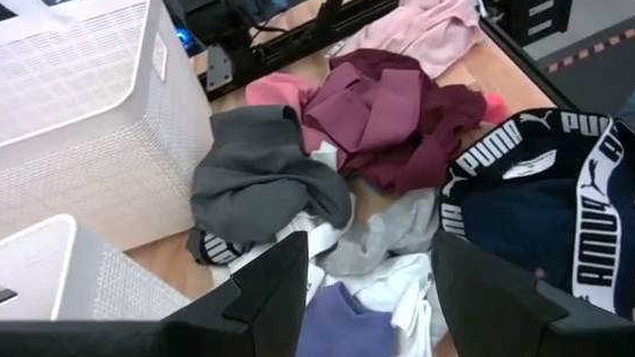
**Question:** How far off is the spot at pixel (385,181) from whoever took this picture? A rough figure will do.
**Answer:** 38 centimeters.

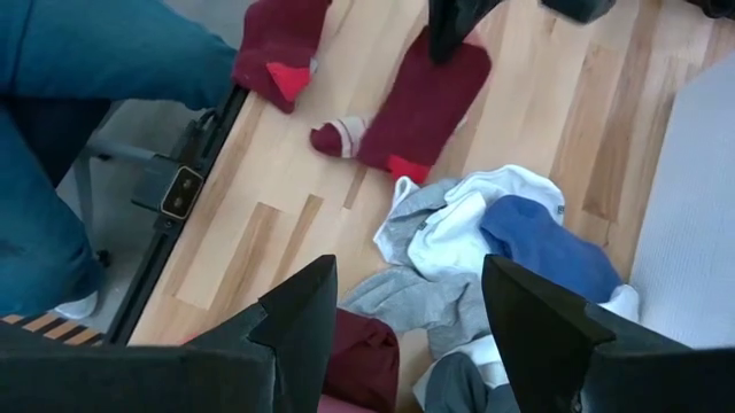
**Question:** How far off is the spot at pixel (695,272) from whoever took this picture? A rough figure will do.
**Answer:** 29 centimeters.

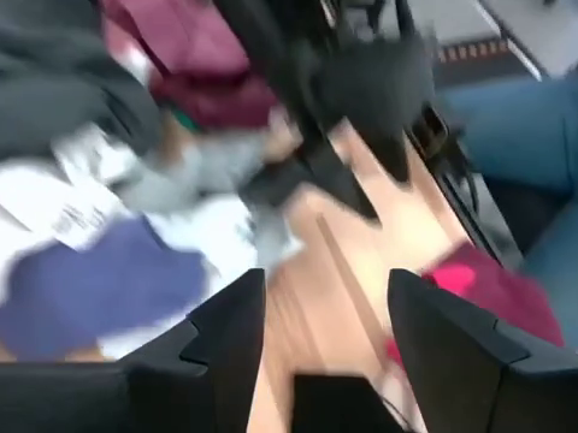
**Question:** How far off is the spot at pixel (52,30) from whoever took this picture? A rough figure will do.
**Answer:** 30 centimeters.

